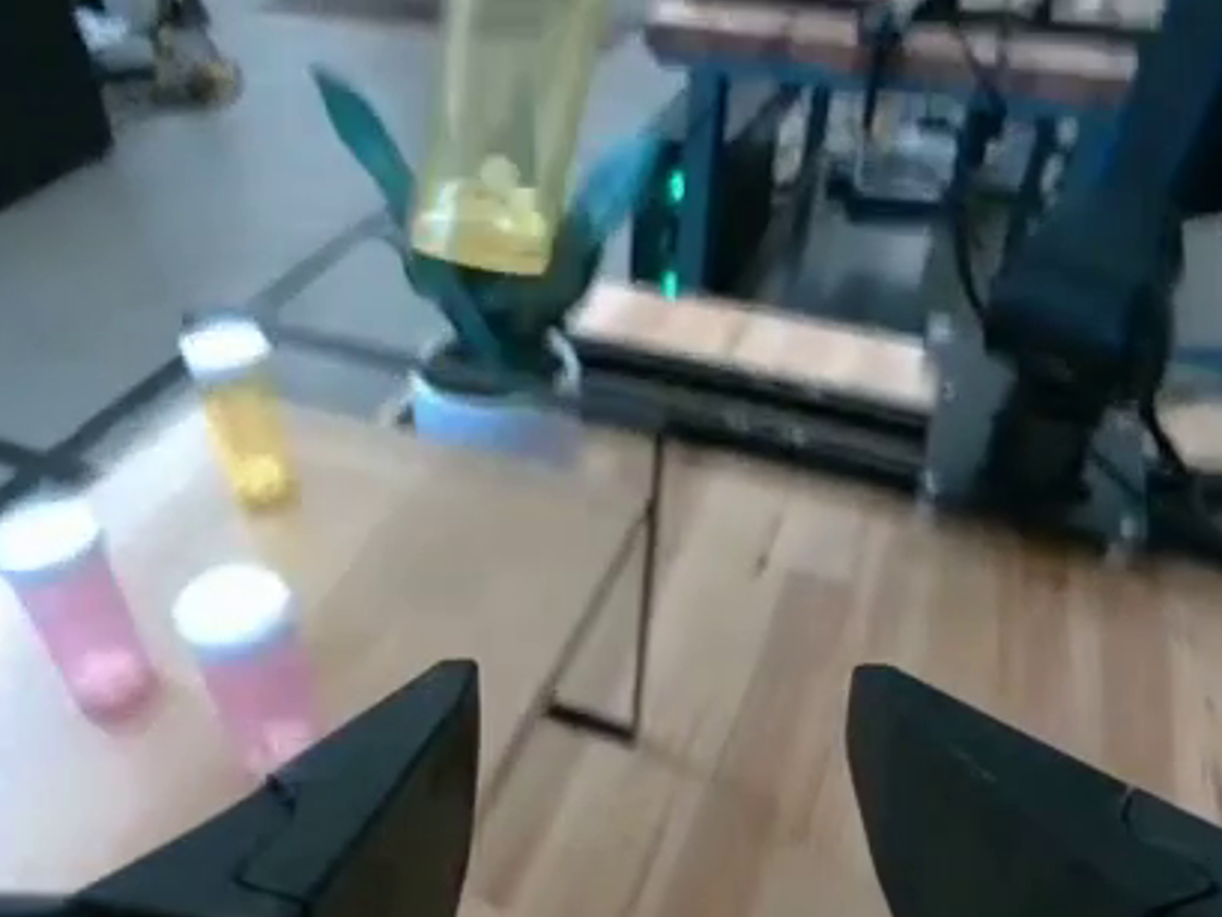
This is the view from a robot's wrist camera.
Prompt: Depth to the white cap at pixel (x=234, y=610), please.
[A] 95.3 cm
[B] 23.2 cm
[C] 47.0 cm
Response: B

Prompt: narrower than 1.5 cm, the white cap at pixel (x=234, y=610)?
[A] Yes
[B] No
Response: B

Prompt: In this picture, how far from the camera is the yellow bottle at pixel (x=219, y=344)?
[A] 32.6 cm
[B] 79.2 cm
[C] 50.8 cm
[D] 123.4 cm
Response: A

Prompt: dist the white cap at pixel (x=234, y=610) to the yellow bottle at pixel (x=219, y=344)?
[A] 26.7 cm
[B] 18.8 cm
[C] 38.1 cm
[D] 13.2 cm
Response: D

